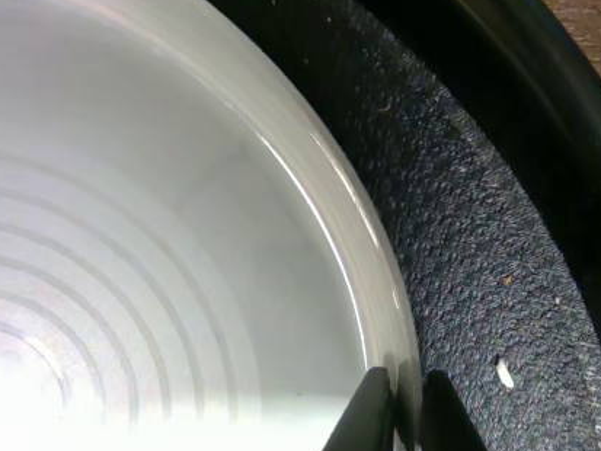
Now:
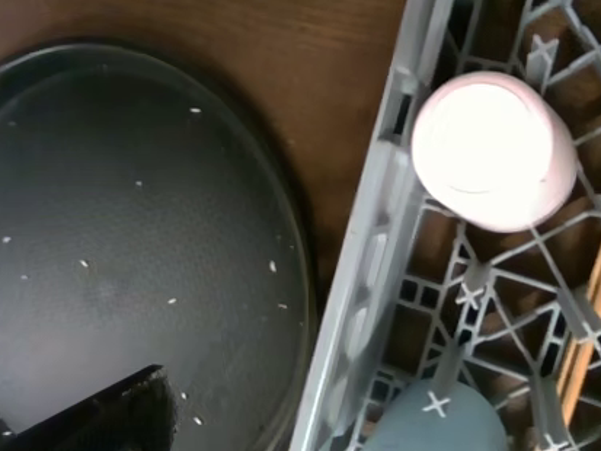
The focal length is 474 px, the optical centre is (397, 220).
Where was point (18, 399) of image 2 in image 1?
out of view
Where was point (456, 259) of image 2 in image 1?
out of view
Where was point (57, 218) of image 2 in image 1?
out of view
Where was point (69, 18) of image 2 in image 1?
out of view
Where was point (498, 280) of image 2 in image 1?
out of view
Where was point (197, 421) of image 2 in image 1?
out of view
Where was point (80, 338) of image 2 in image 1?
out of view
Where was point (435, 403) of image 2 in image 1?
out of view
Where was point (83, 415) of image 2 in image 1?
on the gripper
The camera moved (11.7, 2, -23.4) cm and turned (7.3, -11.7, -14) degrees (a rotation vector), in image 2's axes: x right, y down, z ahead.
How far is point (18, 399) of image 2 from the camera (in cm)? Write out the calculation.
Same point in image 1: out of view, so can't triangulate
Estimated depth ≈ 38.7 cm
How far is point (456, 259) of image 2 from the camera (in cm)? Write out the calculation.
Same point in image 1: out of view, so can't triangulate
Estimated depth ≈ 28.3 cm
